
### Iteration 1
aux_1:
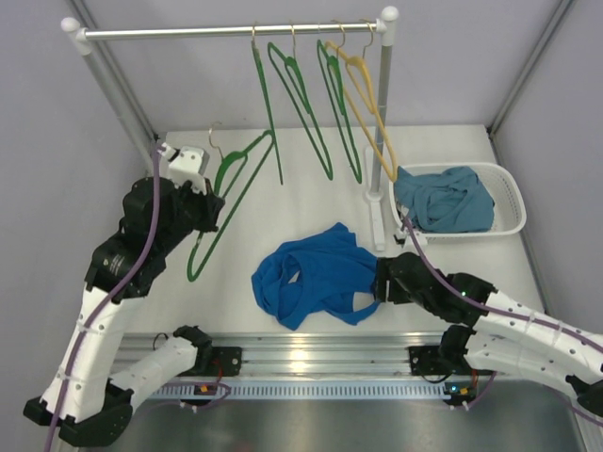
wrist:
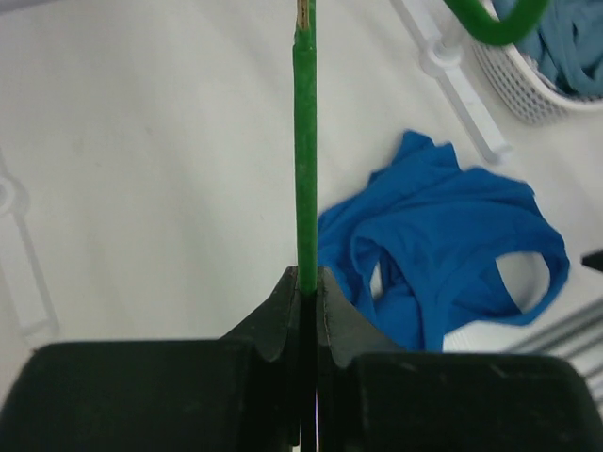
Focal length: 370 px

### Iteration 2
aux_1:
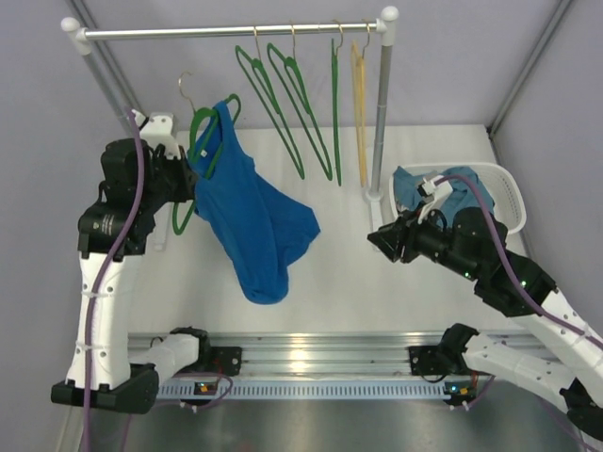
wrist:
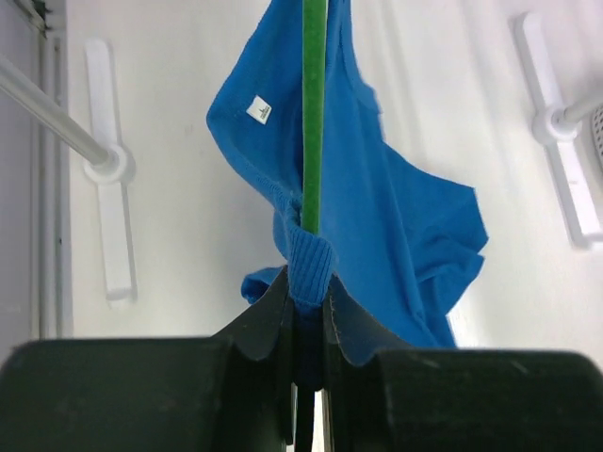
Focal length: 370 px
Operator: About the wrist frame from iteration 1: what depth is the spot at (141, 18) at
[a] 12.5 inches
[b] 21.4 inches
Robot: b
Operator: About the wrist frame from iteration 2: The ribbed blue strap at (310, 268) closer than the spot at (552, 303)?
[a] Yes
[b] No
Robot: a
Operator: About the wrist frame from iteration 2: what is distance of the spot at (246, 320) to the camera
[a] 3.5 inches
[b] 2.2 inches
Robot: a
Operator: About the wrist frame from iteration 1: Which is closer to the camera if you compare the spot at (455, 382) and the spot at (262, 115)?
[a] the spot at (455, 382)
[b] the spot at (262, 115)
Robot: a
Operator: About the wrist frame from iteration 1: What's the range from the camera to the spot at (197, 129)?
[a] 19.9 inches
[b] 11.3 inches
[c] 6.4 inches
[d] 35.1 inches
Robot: a
